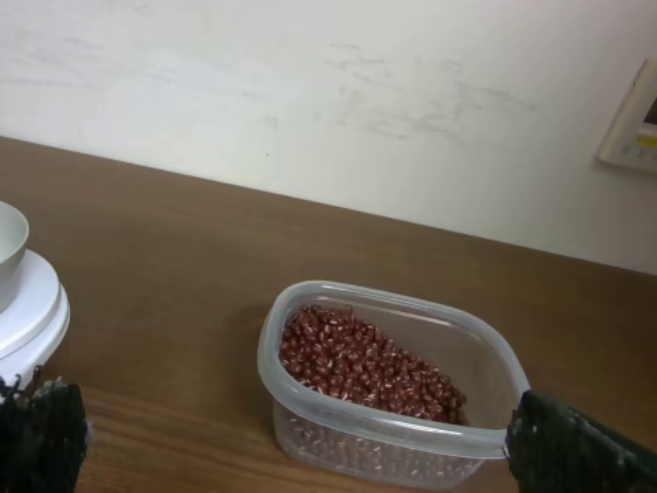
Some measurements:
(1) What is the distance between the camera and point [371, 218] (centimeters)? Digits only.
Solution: 61.5
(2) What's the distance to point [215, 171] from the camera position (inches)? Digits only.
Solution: 24.1
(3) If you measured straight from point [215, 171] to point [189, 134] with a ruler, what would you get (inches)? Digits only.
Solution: 2.4
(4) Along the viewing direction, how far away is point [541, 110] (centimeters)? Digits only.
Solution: 55.4
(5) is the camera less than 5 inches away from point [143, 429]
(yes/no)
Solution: no
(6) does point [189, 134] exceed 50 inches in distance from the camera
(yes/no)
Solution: no
